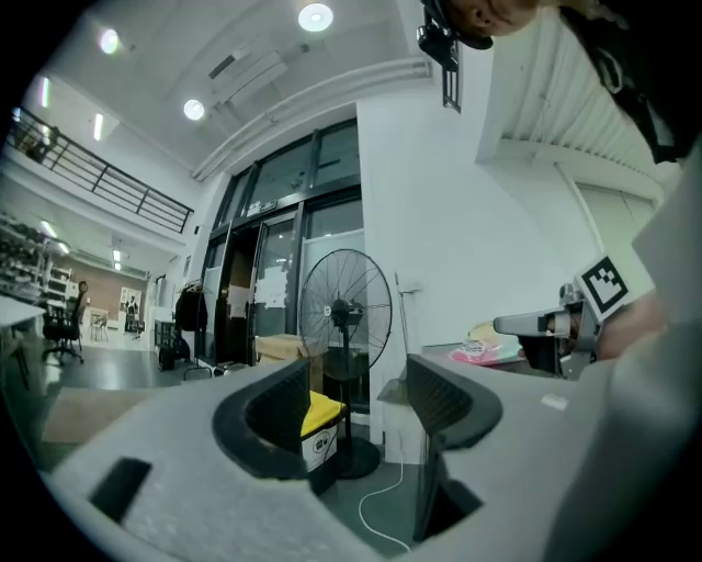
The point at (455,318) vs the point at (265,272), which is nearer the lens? the point at (455,318)
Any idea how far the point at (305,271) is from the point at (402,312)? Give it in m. 1.24 meters
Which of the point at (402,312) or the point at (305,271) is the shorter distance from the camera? the point at (402,312)
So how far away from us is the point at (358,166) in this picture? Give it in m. 2.11 meters
